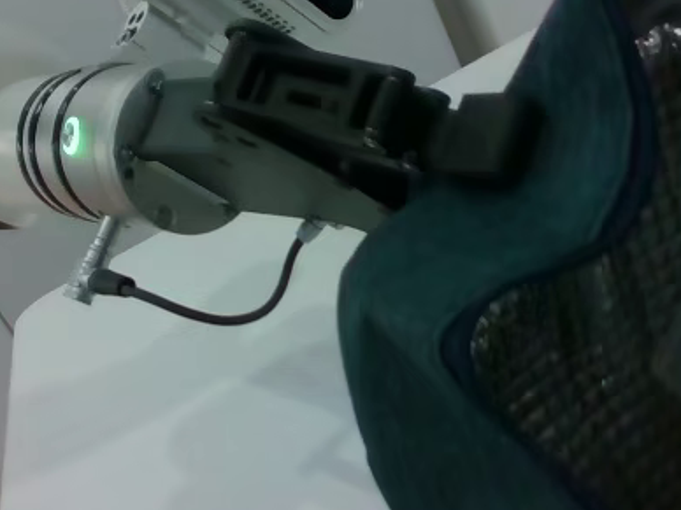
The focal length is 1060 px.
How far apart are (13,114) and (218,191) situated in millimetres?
93

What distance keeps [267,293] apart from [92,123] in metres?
0.267

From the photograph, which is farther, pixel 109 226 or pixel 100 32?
pixel 100 32

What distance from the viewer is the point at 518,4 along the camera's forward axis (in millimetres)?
1201

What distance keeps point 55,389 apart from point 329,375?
18.8 cm

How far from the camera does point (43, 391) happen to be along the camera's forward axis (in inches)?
23.90

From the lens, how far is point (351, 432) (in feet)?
1.506

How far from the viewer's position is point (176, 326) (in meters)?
0.611

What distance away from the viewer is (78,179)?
0.358 m

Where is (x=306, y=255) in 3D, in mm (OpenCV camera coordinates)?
(-20, 0, 626)

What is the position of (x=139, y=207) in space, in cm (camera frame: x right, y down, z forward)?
(-6.6, -1.6, 34.7)

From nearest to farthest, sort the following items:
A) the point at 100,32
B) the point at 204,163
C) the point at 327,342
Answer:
the point at 204,163
the point at 327,342
the point at 100,32

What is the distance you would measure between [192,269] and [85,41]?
0.714 m

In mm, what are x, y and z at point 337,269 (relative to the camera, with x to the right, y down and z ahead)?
(-1, 8, 596)

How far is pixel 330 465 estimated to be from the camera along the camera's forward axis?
44.4 centimetres

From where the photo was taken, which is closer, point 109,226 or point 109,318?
point 109,226

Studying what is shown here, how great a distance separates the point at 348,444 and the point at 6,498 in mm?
188

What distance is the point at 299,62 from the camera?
0.255 m

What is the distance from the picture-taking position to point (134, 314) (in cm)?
64.8

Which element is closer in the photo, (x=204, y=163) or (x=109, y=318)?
(x=204, y=163)

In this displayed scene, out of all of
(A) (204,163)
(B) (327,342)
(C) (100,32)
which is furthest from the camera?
(C) (100,32)

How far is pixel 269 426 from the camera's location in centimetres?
48.6
